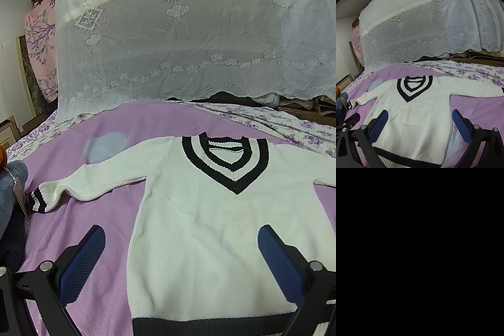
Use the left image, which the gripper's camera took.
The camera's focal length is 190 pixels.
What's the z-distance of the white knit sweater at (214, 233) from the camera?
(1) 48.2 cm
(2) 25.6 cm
(2) 25.6 cm
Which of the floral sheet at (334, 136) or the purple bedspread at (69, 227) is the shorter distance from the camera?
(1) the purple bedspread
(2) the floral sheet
(1) the purple bedspread
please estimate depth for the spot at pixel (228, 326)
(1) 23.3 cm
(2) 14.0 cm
(2) 14.0 cm
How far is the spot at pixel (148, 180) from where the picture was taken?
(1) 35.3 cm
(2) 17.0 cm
(1) 35.3 cm
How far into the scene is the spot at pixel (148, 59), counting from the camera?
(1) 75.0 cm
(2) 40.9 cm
(1) 75.0 cm
